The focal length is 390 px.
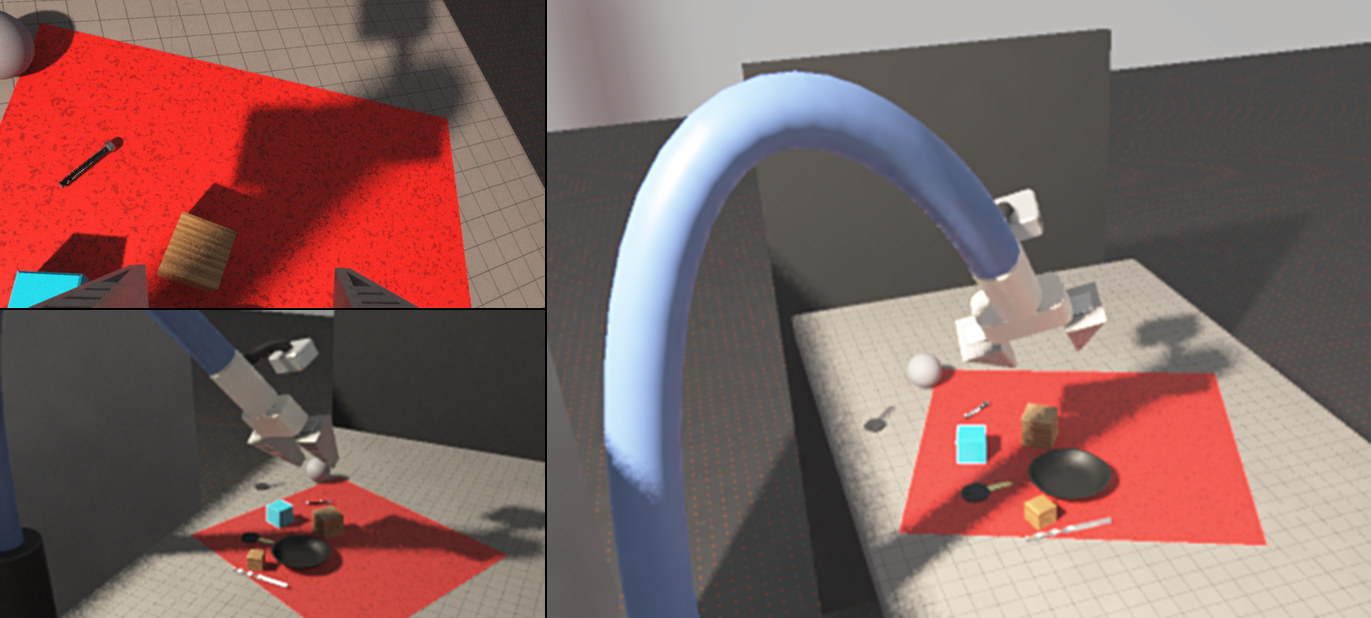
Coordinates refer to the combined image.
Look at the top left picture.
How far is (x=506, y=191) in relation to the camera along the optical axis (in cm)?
32.8

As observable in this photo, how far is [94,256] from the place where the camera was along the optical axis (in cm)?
22.0

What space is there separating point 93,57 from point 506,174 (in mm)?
339

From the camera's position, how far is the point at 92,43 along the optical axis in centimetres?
26.9

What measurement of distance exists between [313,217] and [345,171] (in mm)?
45

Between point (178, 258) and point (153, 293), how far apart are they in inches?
1.45

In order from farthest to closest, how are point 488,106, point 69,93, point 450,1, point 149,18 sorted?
point 450,1 > point 488,106 > point 149,18 > point 69,93

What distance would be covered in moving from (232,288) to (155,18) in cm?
20.1

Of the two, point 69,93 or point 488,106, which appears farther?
point 488,106

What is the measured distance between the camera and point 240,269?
0.24 metres

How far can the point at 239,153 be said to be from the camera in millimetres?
270

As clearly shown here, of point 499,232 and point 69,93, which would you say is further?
point 499,232

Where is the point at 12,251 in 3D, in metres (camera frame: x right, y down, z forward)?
(-0.139, 0.052, 0.209)

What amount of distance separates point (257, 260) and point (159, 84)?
0.14m

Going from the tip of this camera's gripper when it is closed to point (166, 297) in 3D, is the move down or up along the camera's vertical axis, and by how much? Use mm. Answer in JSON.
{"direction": "down", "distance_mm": 39}

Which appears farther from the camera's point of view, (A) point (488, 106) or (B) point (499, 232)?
(A) point (488, 106)

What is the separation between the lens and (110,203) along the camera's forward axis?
23.3 centimetres

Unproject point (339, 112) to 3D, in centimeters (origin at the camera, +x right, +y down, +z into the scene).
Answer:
(5.3, -3.3, 30.8)

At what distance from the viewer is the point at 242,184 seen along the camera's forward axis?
0.26 meters

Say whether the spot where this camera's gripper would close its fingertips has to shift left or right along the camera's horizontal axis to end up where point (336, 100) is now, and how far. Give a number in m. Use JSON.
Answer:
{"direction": "right", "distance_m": 0.061}

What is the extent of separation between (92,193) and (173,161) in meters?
0.05

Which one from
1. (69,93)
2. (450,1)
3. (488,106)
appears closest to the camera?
(69,93)

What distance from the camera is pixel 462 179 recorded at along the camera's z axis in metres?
0.32

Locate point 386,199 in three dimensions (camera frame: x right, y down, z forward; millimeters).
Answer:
(84, 34, 290)

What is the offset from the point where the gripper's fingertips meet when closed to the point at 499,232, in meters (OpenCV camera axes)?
(0.190, 0.019, 0.188)

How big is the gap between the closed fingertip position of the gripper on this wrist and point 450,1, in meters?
1.64

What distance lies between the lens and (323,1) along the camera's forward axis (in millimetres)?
350
